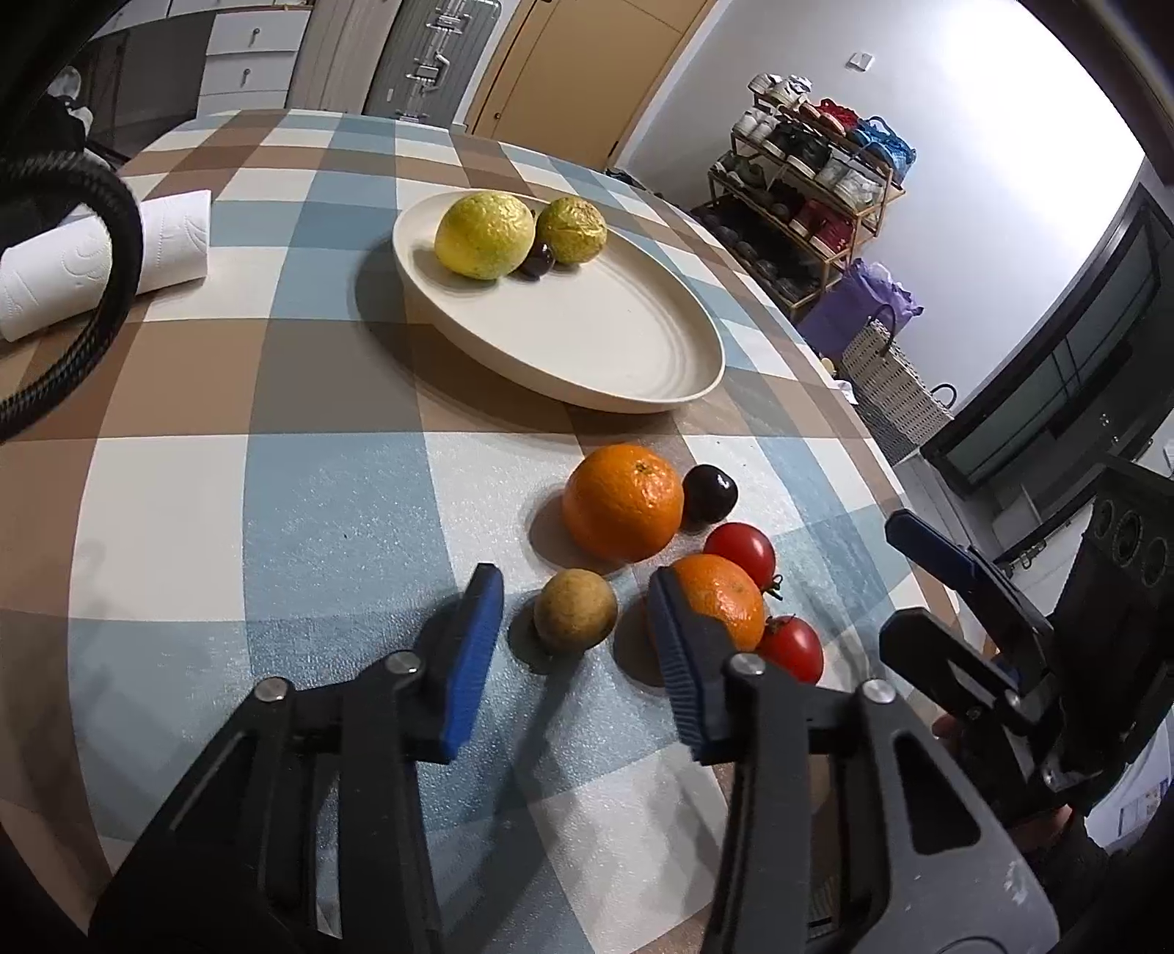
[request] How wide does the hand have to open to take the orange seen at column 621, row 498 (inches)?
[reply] About 1.5 inches.
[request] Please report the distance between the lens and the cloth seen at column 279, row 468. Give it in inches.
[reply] About 5.0 inches.
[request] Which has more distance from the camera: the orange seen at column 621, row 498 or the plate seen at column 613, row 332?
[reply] The plate.
